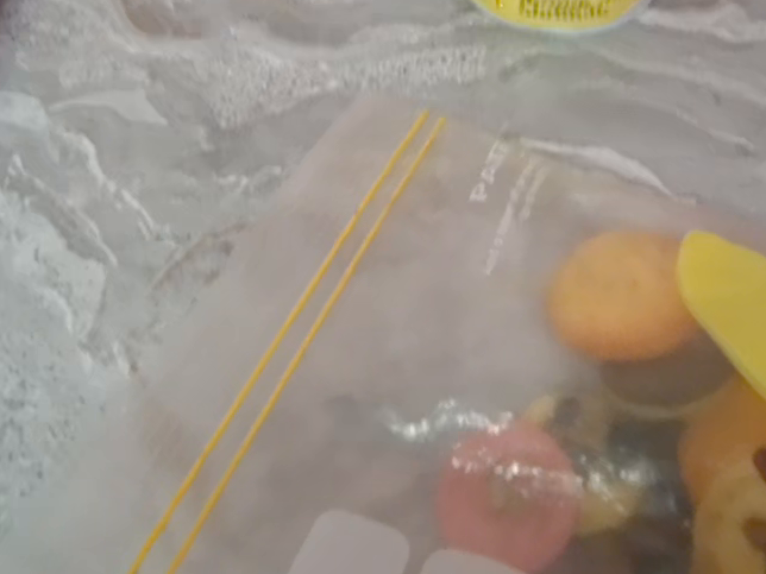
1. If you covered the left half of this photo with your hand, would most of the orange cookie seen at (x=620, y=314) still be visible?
yes
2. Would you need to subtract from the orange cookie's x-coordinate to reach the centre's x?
yes
